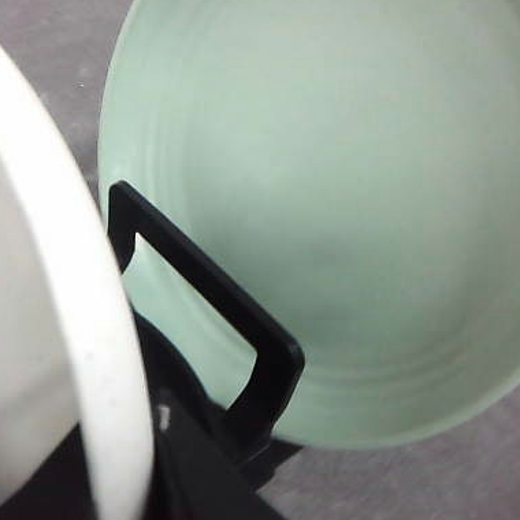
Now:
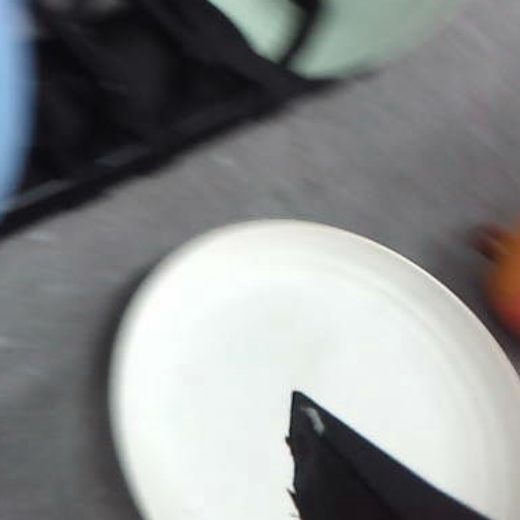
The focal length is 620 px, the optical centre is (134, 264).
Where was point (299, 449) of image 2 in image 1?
on the gripper
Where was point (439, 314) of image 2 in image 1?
out of view
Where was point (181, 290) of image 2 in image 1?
out of view
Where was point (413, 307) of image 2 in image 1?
out of view
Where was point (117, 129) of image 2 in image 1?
out of view
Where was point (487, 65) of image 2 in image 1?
out of view
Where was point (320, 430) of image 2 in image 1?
on the gripper
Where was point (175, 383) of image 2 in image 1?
out of view
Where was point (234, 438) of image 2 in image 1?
out of view
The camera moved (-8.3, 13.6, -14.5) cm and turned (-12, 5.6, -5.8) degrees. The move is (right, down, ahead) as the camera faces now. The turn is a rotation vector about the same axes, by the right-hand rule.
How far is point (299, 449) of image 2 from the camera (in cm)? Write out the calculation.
Same point in image 1: it moves with the camera, so can't triangulate
Depth ~ 11.5 cm
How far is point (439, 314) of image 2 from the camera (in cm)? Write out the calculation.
Same point in image 1: out of view, so can't triangulate
Depth ~ 34.1 cm
